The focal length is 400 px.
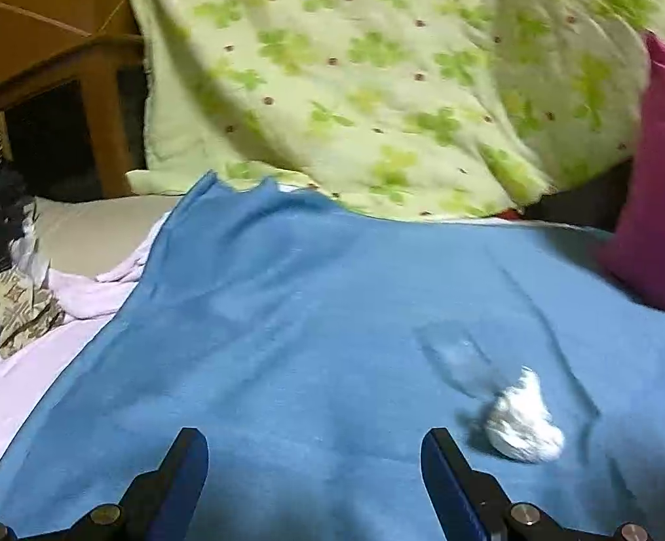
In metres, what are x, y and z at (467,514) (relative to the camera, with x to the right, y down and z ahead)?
(0.030, 0.052, 0.072)

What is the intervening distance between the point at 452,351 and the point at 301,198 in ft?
1.132

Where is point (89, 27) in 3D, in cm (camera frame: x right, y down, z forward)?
(-51.1, -56.3, 64.6)

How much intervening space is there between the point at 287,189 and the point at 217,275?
0.183m

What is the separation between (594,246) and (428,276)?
36.0 centimetres

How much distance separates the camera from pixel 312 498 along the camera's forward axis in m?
0.239

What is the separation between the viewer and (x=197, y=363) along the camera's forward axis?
14.19 inches

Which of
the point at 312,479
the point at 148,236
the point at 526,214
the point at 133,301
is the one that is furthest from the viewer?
the point at 526,214

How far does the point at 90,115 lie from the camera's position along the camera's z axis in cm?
73.2

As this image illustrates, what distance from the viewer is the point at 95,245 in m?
0.601

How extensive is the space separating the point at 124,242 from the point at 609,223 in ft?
3.076

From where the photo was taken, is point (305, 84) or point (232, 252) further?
point (305, 84)

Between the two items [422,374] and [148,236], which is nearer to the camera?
[422,374]

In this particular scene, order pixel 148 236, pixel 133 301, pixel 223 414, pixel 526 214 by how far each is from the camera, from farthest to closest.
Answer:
1. pixel 526 214
2. pixel 148 236
3. pixel 133 301
4. pixel 223 414

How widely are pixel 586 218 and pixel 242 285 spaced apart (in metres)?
0.730

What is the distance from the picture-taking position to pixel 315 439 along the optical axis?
28.5cm

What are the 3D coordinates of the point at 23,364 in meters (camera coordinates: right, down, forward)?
(-0.396, 0.105, 0.395)

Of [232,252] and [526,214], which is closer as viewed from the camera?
[232,252]

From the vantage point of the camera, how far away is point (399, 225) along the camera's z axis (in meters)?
0.660

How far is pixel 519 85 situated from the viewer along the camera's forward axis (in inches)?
29.36

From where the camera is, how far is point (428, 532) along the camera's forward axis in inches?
8.18

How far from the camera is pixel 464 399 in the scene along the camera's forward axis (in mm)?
309

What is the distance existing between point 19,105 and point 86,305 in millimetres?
648
